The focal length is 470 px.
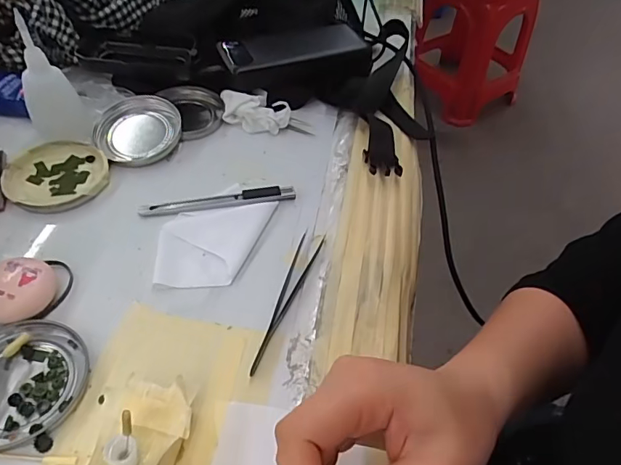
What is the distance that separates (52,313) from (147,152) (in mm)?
172

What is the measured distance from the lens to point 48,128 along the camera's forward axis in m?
0.42

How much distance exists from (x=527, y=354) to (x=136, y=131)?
0.38 meters

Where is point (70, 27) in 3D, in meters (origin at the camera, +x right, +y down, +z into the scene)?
(-0.234, -0.199, 0.466)

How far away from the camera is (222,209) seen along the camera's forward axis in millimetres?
388

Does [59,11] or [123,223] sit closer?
[123,223]

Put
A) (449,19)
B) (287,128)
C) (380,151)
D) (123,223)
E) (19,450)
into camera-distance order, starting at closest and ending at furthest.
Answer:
1. (19,450)
2. (123,223)
3. (380,151)
4. (287,128)
5. (449,19)

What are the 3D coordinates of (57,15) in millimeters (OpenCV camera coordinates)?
(-243, -208, 460)

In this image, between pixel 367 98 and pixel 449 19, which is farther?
pixel 449 19

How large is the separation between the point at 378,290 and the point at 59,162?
11.76 inches

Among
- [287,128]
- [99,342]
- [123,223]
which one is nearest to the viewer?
[99,342]

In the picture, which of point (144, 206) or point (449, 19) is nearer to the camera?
point (144, 206)

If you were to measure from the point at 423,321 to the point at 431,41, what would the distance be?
4.651 ft

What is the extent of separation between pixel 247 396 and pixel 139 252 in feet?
0.47

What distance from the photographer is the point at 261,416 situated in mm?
279

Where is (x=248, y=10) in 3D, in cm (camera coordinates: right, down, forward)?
(-8.0, -28.5, 61.3)

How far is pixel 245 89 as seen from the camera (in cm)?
47.8

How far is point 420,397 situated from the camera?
0.660ft

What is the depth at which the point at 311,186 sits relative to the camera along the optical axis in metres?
0.42

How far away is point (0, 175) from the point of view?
1.282ft

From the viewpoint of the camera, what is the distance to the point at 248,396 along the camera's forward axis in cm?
28.7

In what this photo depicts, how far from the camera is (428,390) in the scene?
20.4 cm

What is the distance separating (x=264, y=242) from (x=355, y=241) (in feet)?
0.23
